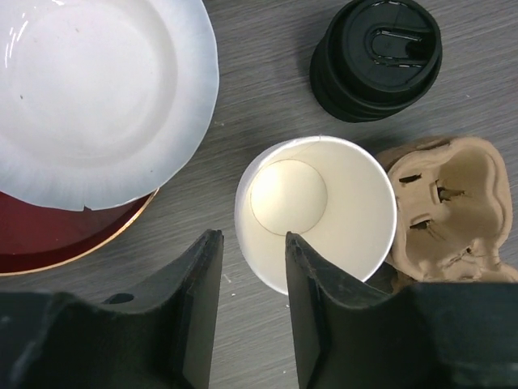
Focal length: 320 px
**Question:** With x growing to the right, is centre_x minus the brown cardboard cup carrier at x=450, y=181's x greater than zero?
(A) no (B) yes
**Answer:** (A)

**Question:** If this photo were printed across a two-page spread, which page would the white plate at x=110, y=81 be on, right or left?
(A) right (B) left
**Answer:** (B)

